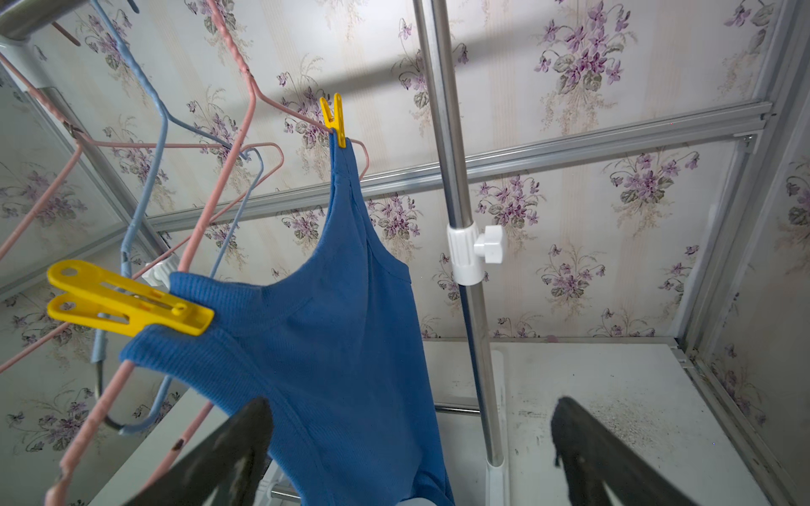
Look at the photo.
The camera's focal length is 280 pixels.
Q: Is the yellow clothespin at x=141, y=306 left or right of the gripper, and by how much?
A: left 4.4 inches
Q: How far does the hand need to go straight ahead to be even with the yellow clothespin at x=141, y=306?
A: 1.3 inches
